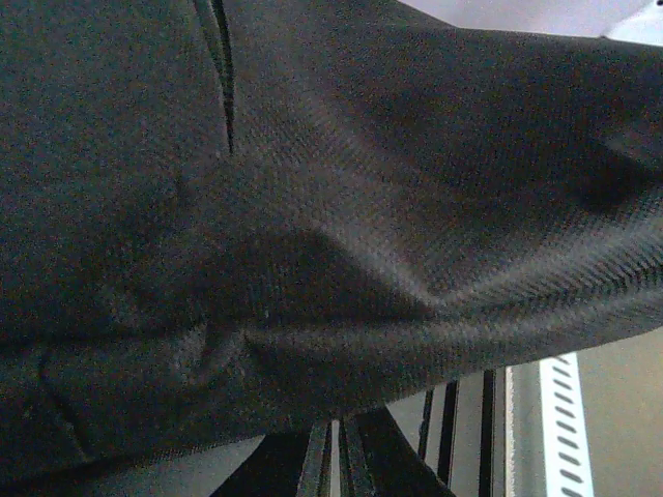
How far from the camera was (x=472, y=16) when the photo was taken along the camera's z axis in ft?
1.869

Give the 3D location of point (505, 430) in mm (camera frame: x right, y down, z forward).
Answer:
(116, 120, 270)

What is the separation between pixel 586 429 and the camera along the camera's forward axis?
297 mm

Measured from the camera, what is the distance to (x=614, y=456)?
293 mm

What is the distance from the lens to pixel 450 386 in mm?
273

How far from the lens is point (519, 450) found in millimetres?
265

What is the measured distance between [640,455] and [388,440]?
353mm

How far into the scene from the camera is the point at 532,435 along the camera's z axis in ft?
0.906

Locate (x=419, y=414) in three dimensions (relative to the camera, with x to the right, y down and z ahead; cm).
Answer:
(5.4, 10.2, 25.3)

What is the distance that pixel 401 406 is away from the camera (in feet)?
0.825

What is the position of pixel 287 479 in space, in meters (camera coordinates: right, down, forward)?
(-0.006, 0.029, 0.051)

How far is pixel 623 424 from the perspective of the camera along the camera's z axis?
0.314m

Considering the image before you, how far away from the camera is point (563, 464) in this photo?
272 mm
